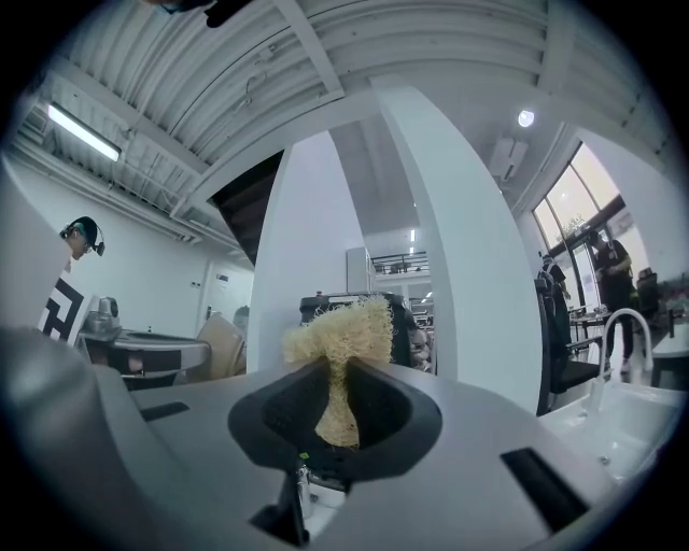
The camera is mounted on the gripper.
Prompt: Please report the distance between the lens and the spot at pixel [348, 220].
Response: 7.9 ft

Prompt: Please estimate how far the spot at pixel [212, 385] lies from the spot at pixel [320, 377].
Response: 0.2 ft

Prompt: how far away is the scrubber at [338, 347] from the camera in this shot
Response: 0.3 ft

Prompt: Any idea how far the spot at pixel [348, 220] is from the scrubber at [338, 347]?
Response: 8.2 ft

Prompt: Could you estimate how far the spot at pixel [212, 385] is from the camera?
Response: 0.2 ft

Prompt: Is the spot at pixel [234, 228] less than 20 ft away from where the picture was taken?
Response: yes

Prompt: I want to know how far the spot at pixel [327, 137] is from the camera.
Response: 6.4 ft

